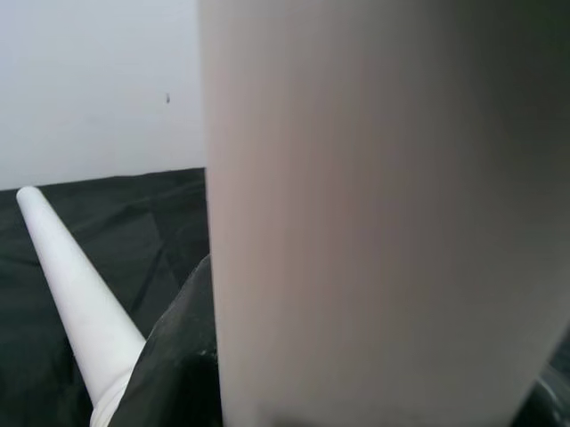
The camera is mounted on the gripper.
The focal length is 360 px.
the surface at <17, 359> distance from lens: 28.0 centimeters
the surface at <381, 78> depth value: 4.7 centimeters
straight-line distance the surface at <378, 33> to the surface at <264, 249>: 3.5 centimeters
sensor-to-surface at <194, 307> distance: 6.7 centimeters
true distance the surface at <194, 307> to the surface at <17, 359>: 30.4 centimeters
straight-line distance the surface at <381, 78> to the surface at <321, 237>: 2.4 centimeters
